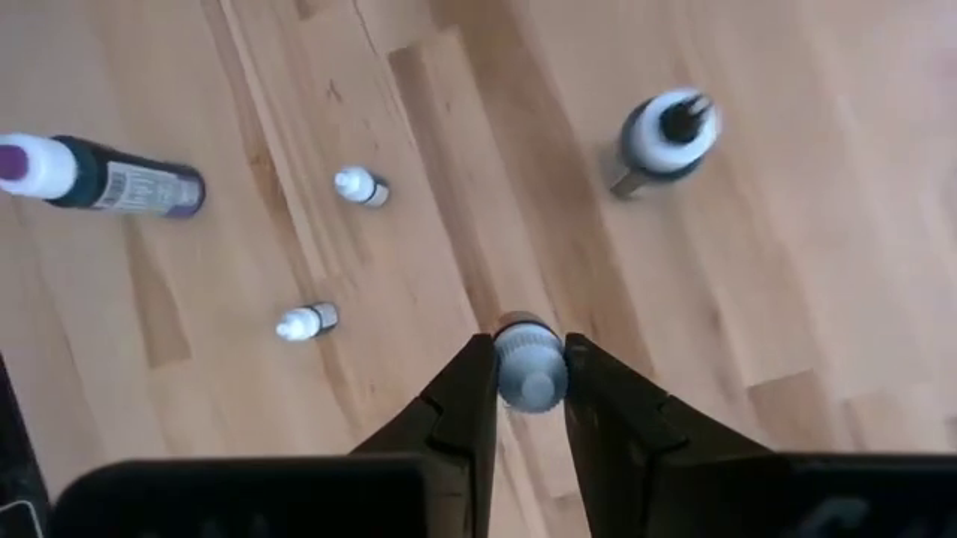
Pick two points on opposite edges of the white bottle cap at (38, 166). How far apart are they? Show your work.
True size ≈ 2.6 cm
Opposite edges: (38, 138), (38, 198)
Size in pixels = 198 − 138 = 60 px
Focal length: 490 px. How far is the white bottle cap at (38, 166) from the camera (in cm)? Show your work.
Depth = focal length × true size / size in pixels = 490 × 2.6 / 60 = 21.2 cm
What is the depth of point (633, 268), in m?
0.27
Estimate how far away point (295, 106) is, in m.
0.30
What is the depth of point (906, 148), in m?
0.25
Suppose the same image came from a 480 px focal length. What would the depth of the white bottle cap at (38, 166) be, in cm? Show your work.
Depth = focal length × true size / size in pixels = 480 × 2.6 / 60 = 20.8 cm
